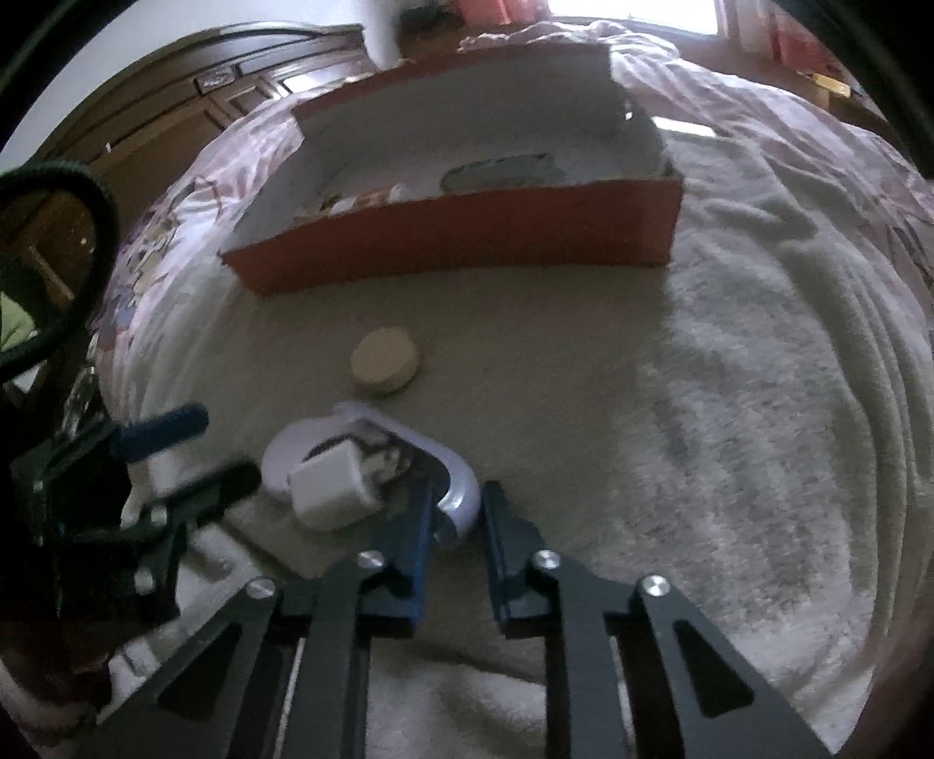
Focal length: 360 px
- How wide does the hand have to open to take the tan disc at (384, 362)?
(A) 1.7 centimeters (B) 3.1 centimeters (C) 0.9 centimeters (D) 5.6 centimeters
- B
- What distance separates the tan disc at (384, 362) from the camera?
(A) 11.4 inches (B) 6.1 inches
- B
